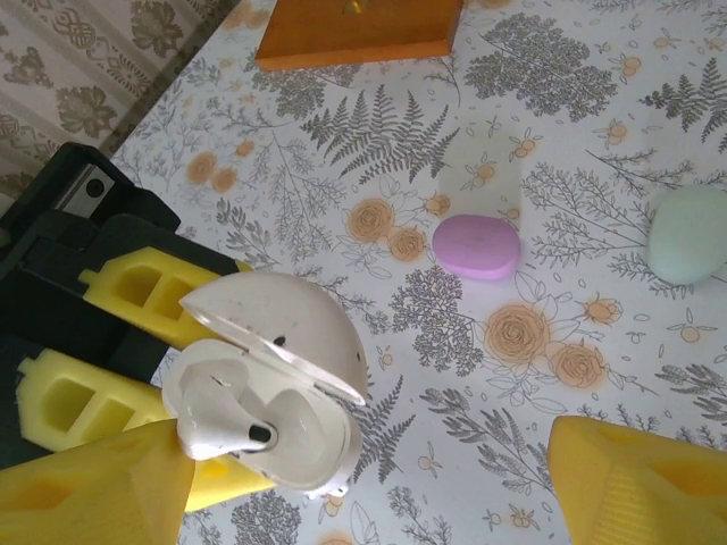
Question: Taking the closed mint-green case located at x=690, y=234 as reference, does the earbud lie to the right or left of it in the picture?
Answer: Left

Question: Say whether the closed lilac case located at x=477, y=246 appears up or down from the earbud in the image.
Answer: Up

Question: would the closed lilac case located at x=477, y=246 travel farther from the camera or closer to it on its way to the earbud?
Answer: Closer

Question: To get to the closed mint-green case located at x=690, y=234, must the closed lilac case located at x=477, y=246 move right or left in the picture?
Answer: Right

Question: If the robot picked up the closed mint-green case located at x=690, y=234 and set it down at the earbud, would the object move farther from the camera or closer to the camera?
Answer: Closer

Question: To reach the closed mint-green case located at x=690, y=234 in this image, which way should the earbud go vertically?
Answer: Up

